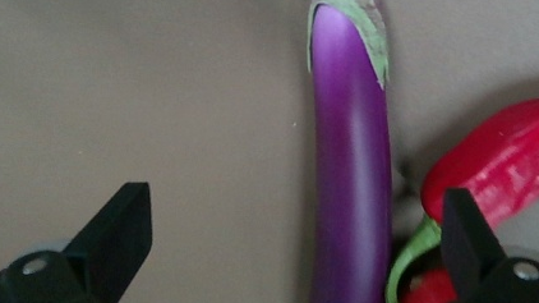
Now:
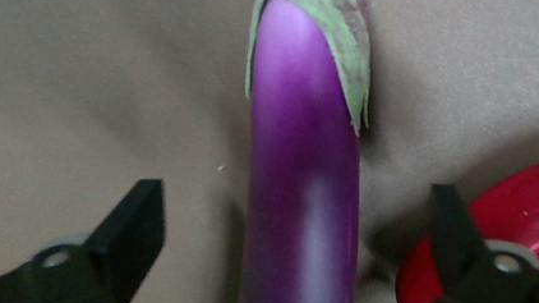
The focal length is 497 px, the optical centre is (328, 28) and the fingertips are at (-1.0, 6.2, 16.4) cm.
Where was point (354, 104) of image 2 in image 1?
[379, 69]
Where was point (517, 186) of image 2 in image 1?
[497, 118]
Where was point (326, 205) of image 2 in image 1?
[367, 151]
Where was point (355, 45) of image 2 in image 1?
[376, 31]
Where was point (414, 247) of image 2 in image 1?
[432, 168]
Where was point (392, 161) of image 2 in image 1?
[411, 109]
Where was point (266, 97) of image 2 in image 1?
[322, 72]
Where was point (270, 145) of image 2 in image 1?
[327, 108]
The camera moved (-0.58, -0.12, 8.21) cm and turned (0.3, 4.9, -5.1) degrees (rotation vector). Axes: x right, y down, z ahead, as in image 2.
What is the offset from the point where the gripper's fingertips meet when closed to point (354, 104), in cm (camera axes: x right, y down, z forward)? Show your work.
Match in image 1: (379, 69)
Lens distortion: small
Without the rotation = (379, 69) rotated by (-0.3, -4.9, 5.1) degrees = (332, 74)
Parallax in y = 74 - 104 = -30 px
Pixels from centre = 74 - 28 = 46 px
Depth = (focal length * move down - pixels from centre * move ahead) / parallax = (497 * (-0.12) - 46 * 8.21) / (-30) = (-59.64 - 377.66) / (-30) = -437.3 / (-30) = 14.6 cm
Right of the camera = (x - centre x) * depth / focal length = (354 - 328) * 14.6 / 497 = 0.8 cm
Down from the camera = (y - centre y) * depth / focal length = (104 - 28) * 14.6 / 497 = 2.2 cm
From the fingertips = (right, down, depth) - fingertips = (0.8, 2.2, 14.6) - (-1.0, 6.2, 16.4) = (1.8, -4.0, -1.8) cm
Is that point where the fingertips would close? no
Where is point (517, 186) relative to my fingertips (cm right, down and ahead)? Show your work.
Match in image 1: (497, 118)
Lens distortion: small
Without the rotation = (497, 118) rotated by (-0.3, -4.9, 5.1) degrees = (443, 131)
Parallax in x = 443 - 517 = -74 px
Pixels from centre = 443 - 328 = 115 px
Depth = (focal length * move right - pixels from centre * move ahead) / parallax = (497 * (-0.58) - 115 * 8.21) / (-74) = (-288.26 - 944.15) / (-74) = -1232.41 / (-74) = 16.7 cm
Right of the camera = (x - centre x) * depth / focal length = (517 - 328) * 16.7 / 497 = 6.4 cm
Down from the camera = (y - centre y) * depth / focal length = (186 - 28) * 16.7 / 497 = 5.3 cm
From the fingertips = (right, down, depth) - fingertips = (6.4, 5.3, 16.7) - (-1.0, 6.2, 16.4) = (7.4, -0.9, 0.3) cm
Is that point where the fingertips would close? no
